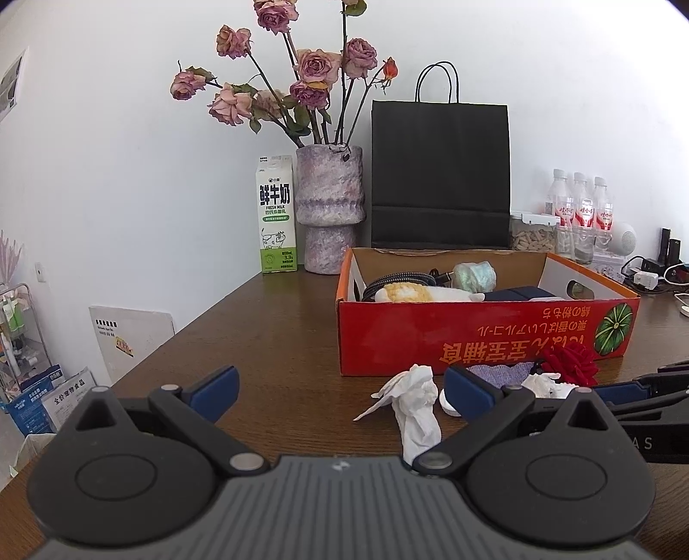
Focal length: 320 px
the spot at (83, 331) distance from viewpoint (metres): 0.953
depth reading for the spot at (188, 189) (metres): 0.723
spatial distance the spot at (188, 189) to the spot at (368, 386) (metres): 0.700
